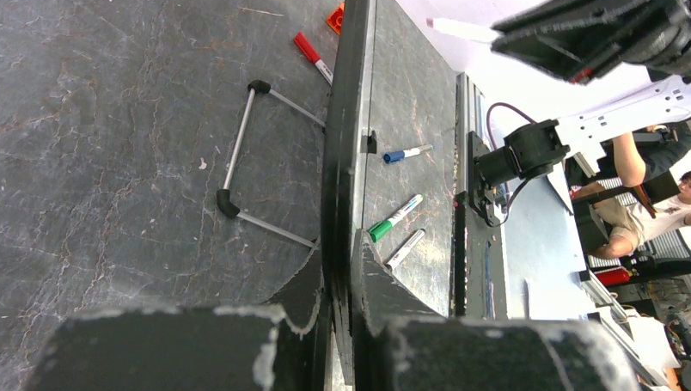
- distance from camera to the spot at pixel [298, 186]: 374 millimeters.
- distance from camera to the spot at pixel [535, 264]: 755 millimeters.
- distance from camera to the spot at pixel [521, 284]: 665 millimeters.
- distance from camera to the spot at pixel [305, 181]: 383 millimeters.
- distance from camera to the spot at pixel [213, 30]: 368 millimeters.
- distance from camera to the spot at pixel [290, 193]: 363 millimeters.
